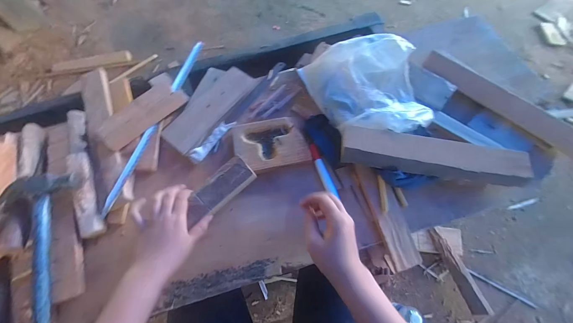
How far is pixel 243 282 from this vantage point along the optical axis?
17.10 inches

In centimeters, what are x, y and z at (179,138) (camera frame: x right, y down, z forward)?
(-21.7, -4.7, 52.5)

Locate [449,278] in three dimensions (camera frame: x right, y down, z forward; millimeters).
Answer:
(646, 463, 1031)

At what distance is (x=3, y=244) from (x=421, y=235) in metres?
1.23

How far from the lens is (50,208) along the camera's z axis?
0.43 meters

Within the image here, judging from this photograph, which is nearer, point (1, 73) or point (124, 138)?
point (124, 138)

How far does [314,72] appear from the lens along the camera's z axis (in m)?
0.55

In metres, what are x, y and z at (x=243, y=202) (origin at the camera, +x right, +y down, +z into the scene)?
(-0.082, 0.078, 0.494)

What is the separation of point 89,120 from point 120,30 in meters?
1.50

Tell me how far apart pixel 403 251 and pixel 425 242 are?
0.77 metres

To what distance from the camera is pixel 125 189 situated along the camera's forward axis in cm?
49.0

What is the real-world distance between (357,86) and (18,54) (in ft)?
6.96

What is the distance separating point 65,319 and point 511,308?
142.6 cm

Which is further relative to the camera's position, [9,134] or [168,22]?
[168,22]

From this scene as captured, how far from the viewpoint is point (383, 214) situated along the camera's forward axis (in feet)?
1.51

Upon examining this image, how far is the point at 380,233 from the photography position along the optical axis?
45.3 cm

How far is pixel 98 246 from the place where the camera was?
18.07 inches

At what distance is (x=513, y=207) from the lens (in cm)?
118.3

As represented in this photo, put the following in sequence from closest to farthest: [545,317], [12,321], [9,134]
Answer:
1. [12,321]
2. [9,134]
3. [545,317]

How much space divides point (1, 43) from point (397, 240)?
7.801 ft

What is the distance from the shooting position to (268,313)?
1020 mm

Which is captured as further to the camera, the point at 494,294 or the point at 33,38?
the point at 33,38

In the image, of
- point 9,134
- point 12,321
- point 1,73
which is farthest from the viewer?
point 1,73
